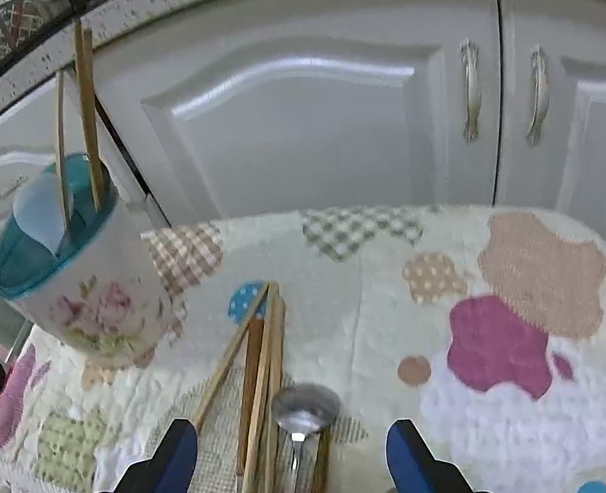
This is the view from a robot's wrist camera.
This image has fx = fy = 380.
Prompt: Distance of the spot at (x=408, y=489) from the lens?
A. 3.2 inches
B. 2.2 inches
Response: A.

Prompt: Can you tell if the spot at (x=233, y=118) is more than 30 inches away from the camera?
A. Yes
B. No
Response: B.

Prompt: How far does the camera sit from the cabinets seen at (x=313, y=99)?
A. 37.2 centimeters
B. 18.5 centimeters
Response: A.

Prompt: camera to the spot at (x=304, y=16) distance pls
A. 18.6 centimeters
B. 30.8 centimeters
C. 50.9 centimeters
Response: B.

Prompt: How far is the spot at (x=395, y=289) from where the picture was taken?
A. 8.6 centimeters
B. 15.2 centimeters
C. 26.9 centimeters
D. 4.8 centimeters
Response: C.

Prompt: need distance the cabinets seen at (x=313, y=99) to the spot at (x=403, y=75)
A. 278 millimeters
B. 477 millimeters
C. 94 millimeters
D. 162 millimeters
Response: C.

